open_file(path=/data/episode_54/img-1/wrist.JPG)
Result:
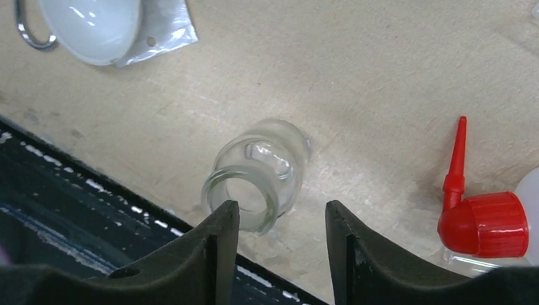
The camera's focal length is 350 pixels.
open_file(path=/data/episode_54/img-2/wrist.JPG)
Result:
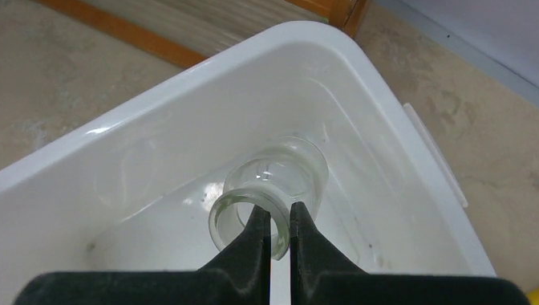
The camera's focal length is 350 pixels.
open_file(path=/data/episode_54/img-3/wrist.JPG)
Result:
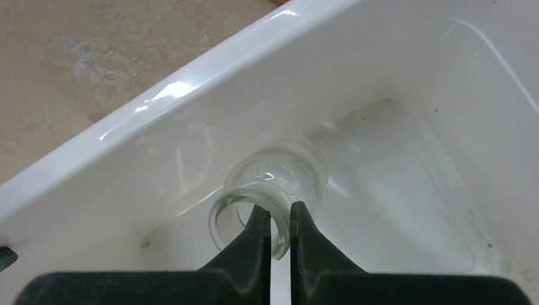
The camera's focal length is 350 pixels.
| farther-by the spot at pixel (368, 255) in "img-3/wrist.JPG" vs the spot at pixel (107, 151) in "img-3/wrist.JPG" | 14.5 centimeters. |
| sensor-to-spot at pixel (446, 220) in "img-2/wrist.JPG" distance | 19.2 centimeters. |
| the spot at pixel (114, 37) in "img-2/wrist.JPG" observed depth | 40.4 centimeters. |
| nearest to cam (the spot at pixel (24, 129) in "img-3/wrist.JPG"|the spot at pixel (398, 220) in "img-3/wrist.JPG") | The spot at pixel (398, 220) in "img-3/wrist.JPG". |
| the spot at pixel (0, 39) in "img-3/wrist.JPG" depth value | 35.5 centimeters. |
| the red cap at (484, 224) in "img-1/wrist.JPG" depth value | 16.4 centimeters. |
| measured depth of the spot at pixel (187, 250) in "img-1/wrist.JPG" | 9.0 centimeters. |
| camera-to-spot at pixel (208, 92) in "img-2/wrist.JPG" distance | 21.5 centimeters. |
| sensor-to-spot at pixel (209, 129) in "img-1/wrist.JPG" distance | 22.7 centimeters. |
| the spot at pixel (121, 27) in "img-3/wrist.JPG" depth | 33.6 centimeters. |
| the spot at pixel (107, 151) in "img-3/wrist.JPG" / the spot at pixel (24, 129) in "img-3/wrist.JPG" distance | 26.8 centimeters. |
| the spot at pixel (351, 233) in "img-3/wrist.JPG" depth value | 29.1 centimeters. |
